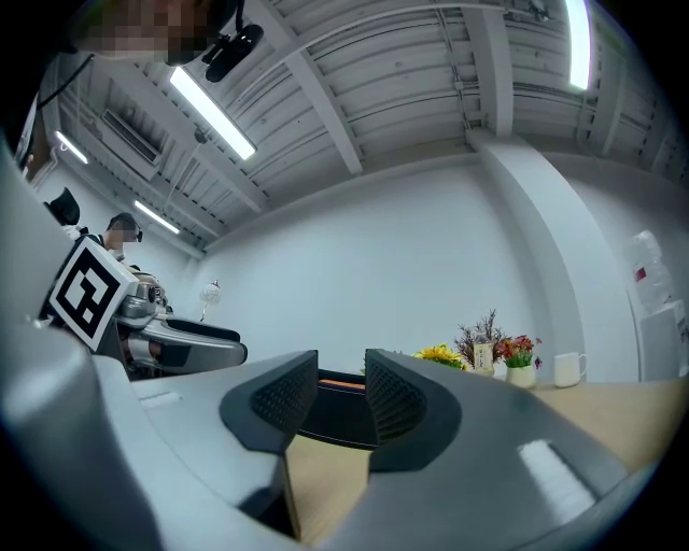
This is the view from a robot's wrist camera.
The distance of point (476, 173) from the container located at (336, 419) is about 1.9m.
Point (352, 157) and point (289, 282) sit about 1.5m from each other.
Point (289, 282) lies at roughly 1.6m from the camera.
